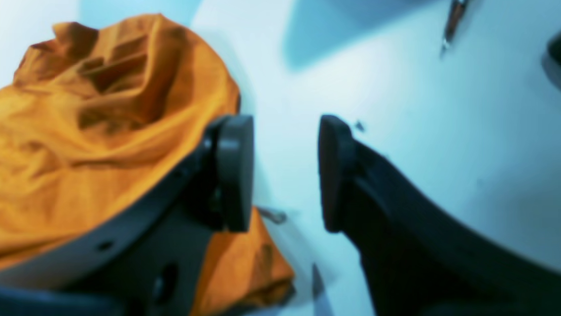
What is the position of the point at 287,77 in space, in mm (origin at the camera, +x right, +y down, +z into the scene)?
(6, -68, 234)

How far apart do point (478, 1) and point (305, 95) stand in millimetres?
159

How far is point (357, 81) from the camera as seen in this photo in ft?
0.740

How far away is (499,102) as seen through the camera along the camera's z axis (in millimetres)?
207

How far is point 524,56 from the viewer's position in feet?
0.684

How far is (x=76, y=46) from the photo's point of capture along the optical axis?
270 millimetres

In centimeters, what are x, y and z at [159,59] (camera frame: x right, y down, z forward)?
(-10.7, -8.8, 24.5)

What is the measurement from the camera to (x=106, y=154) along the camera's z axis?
24.3 centimetres

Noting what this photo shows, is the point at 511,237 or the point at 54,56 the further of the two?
the point at 54,56

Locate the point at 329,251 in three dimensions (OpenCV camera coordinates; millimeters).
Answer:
(37, 70, 212)

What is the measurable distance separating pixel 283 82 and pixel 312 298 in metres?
0.172

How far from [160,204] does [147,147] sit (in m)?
0.192

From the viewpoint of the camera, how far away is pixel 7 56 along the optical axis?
0.283m

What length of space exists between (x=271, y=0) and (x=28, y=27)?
25.8cm

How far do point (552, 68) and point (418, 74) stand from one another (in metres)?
0.098

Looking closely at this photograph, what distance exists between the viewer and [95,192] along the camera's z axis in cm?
24.2

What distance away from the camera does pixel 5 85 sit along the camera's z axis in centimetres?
27.8

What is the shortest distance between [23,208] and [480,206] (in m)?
0.372

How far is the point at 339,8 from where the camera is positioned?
0.773 ft
